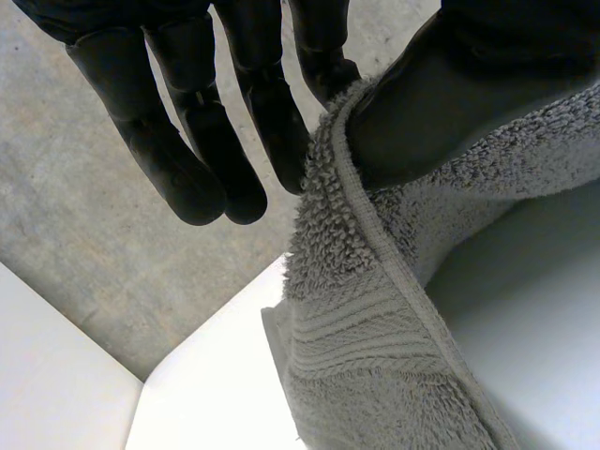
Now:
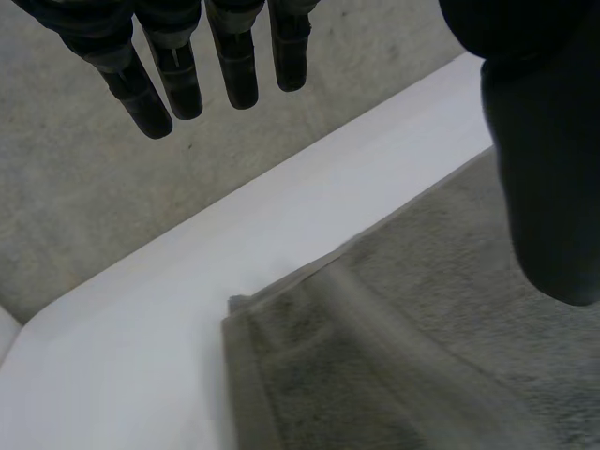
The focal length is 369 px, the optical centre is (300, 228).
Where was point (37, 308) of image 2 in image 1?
[152, 365]
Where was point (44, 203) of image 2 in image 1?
[146, 272]
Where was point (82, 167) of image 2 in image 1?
[171, 235]
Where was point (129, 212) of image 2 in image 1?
[217, 268]
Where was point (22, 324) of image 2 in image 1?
[142, 381]
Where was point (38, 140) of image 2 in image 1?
[135, 218]
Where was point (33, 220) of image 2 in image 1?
[139, 288]
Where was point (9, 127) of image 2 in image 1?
[112, 213]
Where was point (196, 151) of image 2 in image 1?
[267, 201]
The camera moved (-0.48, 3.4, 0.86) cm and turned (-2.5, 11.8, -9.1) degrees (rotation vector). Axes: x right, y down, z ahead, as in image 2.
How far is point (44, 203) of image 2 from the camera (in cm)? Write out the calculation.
Match in image 1: (146, 272)
Lens distortion: small
Corrected for the turn = (146, 272) rotated by (2.5, -11.8, 9.1) degrees = (43, 226)
Parallax in y = 226 - 203 = 23 px
Pixels from centre = 226 - 228 = -2 px
Depth = (focal length × move down - pixels from centre × move ahead) / parallax = (369 × 3.4 - (-2) × 0.86) / 23 = (1254.6 - (-1.72)) / 23 = 1256.32 / 23 = 54.6 cm
